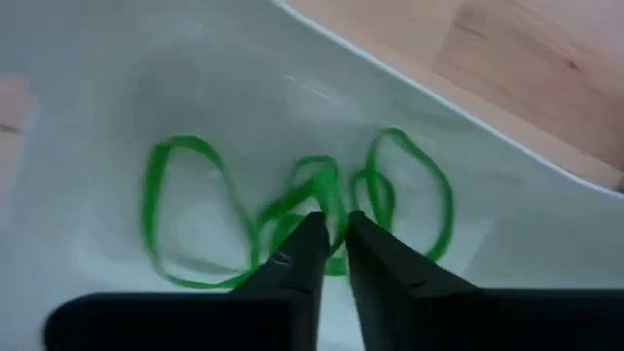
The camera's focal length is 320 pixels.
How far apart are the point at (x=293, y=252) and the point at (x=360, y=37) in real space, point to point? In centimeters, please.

10 cm.

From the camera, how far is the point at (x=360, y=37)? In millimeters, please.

133 mm.

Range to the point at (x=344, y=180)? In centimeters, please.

14 cm.

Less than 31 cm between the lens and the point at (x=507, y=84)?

Yes.

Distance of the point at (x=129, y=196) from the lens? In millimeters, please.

133 mm.

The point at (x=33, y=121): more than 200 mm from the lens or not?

No.

